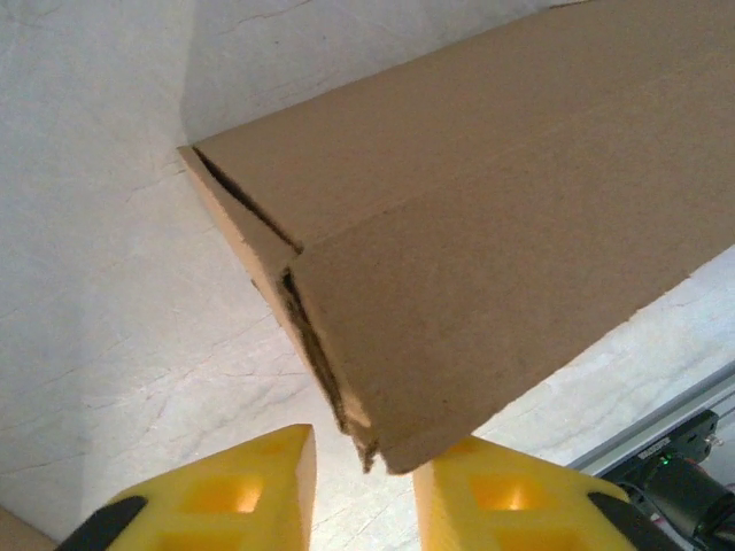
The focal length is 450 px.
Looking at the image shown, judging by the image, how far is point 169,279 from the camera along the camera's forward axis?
0.200m

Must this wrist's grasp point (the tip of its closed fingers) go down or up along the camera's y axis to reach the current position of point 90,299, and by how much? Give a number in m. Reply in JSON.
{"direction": "up", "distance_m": 0.026}

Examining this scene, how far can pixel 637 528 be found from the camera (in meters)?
0.056

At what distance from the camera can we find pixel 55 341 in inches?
7.43

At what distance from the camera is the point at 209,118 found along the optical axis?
0.185 meters

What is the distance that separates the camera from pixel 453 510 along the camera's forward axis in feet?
0.201

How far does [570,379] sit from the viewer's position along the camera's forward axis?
361 mm

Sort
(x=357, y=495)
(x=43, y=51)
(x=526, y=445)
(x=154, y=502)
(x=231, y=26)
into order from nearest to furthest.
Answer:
(x=154, y=502) → (x=43, y=51) → (x=231, y=26) → (x=357, y=495) → (x=526, y=445)

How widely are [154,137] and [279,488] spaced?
0.159 meters

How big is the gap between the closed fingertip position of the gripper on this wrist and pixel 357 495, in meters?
0.236

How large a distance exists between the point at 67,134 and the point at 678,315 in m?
0.465

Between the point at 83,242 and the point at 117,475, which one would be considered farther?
the point at 117,475

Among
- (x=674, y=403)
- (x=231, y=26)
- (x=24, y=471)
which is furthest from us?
(x=674, y=403)

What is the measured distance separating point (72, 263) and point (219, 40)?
10.7 cm

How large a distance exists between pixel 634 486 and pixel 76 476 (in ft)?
1.613

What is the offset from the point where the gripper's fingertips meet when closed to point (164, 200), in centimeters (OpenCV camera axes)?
(-8.3, -6.7, 9.5)

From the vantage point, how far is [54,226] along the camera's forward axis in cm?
17.4

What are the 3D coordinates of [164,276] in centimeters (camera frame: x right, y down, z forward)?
(-8.7, 0.0, 19.9)

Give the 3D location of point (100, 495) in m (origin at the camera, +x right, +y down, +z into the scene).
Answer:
(-0.129, 0.108, 0.221)

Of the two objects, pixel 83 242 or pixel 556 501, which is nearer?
pixel 556 501

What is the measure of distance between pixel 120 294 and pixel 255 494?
0.153m

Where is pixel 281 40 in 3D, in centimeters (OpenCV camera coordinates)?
(-3.3, -9.8, 18.6)

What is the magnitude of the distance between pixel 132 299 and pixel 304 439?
0.147 metres

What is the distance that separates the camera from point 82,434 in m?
0.207

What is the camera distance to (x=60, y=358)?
7.55 inches

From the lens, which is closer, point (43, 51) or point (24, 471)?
point (43, 51)

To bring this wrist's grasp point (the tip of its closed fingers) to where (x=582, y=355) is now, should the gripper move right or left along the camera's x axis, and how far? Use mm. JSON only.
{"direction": "right", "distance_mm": 176}
